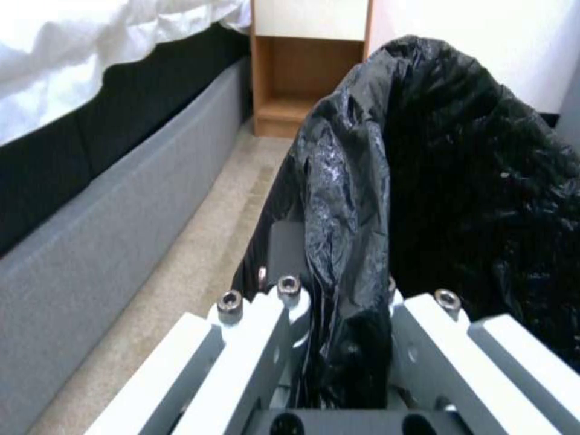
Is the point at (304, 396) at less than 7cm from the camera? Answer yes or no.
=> no
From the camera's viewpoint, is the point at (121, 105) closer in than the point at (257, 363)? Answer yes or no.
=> no
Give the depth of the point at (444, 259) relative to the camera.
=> roughly 21.8cm
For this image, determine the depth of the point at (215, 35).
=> roughly 90.7cm
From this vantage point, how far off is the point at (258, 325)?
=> roughly 8.1cm
